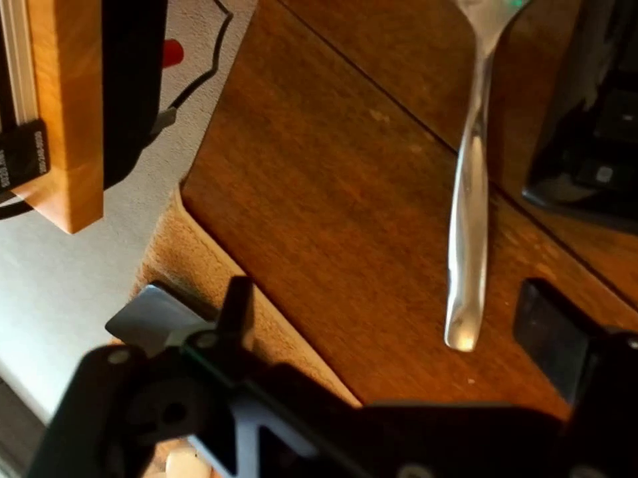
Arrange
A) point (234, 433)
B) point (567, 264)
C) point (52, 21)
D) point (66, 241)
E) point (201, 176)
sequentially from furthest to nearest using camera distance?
point (66, 241) → point (201, 176) → point (52, 21) → point (567, 264) → point (234, 433)

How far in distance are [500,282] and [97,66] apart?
0.241 m

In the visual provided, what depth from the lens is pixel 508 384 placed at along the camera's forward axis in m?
0.244

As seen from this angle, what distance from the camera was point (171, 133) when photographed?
1.444m

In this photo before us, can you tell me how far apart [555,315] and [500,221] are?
0.238ft

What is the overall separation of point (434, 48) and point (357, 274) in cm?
11.9

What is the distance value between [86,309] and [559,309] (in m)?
2.593

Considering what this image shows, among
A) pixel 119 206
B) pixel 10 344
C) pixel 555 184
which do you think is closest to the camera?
pixel 555 184

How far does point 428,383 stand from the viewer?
27.1 centimetres

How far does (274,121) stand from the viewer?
0.781 feet

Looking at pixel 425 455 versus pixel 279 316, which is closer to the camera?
pixel 425 455

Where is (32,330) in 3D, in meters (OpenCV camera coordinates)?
(-1.784, 0.569, 2.937)

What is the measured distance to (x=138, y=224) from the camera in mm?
1780

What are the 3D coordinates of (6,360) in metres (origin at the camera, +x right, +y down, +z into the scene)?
(-2.367, 0.924, 3.563)

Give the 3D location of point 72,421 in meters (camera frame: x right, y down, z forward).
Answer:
(-0.045, 0.033, 0.086)

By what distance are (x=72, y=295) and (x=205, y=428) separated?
2589 millimetres

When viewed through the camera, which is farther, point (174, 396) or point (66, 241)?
point (66, 241)

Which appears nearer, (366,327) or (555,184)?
(555,184)

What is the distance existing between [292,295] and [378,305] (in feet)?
0.186

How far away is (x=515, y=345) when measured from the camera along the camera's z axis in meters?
0.231

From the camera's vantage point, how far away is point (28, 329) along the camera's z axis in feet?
9.780

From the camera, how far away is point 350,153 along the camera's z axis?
225 millimetres

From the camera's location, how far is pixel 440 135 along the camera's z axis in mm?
201
